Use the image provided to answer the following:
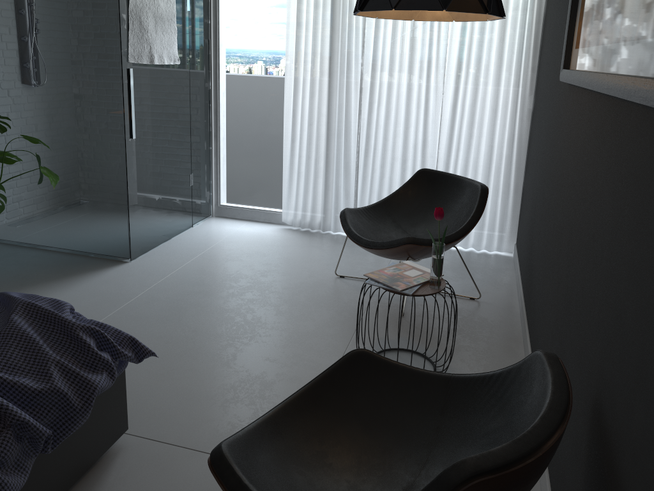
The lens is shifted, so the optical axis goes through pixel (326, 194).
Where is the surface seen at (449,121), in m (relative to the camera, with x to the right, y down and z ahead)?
(0.90, -0.54, 4.15)

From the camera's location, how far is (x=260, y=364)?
103 inches

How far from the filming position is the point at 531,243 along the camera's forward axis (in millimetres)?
3150

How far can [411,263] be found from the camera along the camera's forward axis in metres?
2.71

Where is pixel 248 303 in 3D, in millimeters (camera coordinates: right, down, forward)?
(-452, 624, 3235)

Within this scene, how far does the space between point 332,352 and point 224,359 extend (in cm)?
52

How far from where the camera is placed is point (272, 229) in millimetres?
4607

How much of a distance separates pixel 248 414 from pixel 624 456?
1.52 meters

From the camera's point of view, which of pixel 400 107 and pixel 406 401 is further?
pixel 400 107

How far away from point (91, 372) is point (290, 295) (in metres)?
1.79

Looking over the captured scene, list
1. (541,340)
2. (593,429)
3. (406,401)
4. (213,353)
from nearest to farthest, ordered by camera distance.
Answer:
(593,429) → (406,401) → (541,340) → (213,353)

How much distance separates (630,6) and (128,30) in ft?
9.70

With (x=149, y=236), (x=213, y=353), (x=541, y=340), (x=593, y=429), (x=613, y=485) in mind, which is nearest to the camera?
(x=613, y=485)

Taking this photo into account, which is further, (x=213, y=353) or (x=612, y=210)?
(x=213, y=353)

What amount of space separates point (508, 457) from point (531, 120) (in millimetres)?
3332

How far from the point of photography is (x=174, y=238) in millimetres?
4307

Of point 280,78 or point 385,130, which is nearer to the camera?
point 385,130

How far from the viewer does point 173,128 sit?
13.6 ft

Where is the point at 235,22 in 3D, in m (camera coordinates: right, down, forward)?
(-0.73, -1.39, 4.53)

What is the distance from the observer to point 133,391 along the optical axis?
237cm

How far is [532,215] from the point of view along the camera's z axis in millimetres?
3247

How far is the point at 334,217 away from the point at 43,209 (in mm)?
2121

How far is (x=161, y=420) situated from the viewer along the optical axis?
2.19 m
